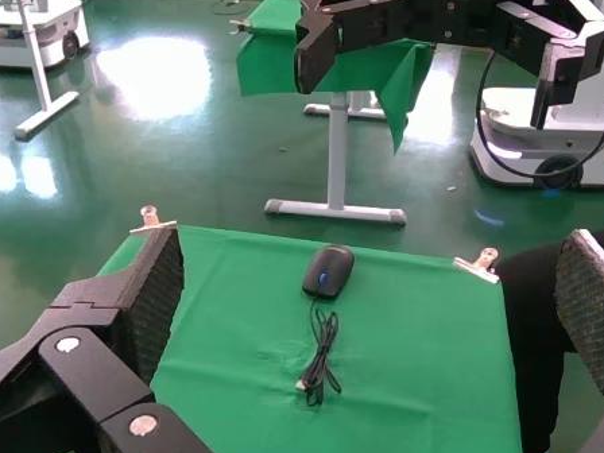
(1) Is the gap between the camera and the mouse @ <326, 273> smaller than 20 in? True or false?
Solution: false
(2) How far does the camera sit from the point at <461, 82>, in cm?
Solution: about 325.2 cm
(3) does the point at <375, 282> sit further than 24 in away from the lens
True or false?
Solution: true
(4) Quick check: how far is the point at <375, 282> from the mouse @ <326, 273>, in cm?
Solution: about 7.5 cm
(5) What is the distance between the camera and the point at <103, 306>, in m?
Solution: about 0.122 m
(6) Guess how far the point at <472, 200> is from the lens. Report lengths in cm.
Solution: about 227.5 cm
